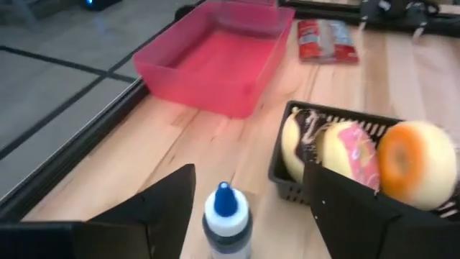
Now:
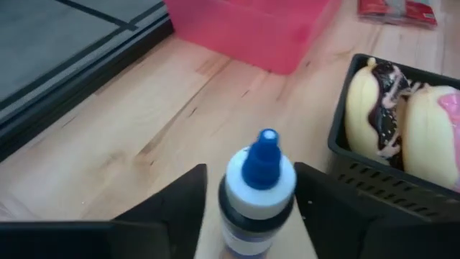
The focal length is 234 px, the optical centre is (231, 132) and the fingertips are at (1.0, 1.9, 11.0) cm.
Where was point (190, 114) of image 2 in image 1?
[169, 163]
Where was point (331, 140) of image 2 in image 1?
[271, 174]
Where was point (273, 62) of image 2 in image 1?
[231, 111]
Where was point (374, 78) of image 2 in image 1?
[296, 122]
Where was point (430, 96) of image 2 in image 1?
[334, 131]
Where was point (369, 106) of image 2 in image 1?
[294, 144]
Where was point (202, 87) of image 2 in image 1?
[177, 137]
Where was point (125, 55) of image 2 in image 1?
[113, 117]
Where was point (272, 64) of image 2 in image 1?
[230, 113]
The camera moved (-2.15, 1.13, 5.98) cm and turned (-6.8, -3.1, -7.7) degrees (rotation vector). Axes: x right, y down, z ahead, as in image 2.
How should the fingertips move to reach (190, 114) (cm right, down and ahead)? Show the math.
In image 1: (169, 163)
Lens distortion: small
Without the rotation = (169, 163) rotated by (6.8, 3.1, 7.7) degrees = (181, 127)
Parallax in y = 127 - 114 = 13 px
Pixels from centre = 127 - 132 = -5 px
Depth = (focal length * move down - pixels from centre * move ahead) / parallax = (234 * 1.13 - (-5) * 5.98) / 13 = (264.42 - (-29.9)) / 13 = 294.32 / 13 = 22.6 cm
Right of the camera = (x - centre x) * depth / focal length = (190 - 231) * 22.6 / 234 = -4.0 cm
Down from the camera = (y - centre y) * depth / focal length = (114 - 132) * 22.6 / 234 = -1.7 cm
Offset = (right, down, depth) - fingertips = (-4.0, -1.7, 22.6) - (1.0, 1.9, 11.0) = (-5.0, -3.6, 11.6) cm
Between the fingers? no
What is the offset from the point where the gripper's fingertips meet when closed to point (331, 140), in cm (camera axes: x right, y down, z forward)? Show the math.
In image 1: (271, 174)
Lens distortion: small
Without the rotation = (271, 174) rotated by (6.8, 3.1, 7.7) degrees = (279, 152)
Parallax in x = 279 - 331 = -52 px
Pixels from centre = 279 - 231 = 48 px
Depth = (focal length * move right - pixels from centre * move ahead) / parallax = (234 * (-2.15) - 48 * 5.98) / (-52) = (-503.1 - 287.04) / (-52) = -790.14 / (-52) = 15.2 cm
Right of the camera = (x - centre x) * depth / focal length = (331 - 231) * 15.2 / 234 = 6.5 cm
Down from the camera = (y - centre y) * depth / focal length = (140 - 132) * 15.2 / 234 = 0.5 cm
Offset = (right, down, depth) - fingertips = (6.5, 0.5, 15.2) - (1.0, 1.9, 11.0) = (5.5, -1.4, 4.2) cm
Between the fingers? no
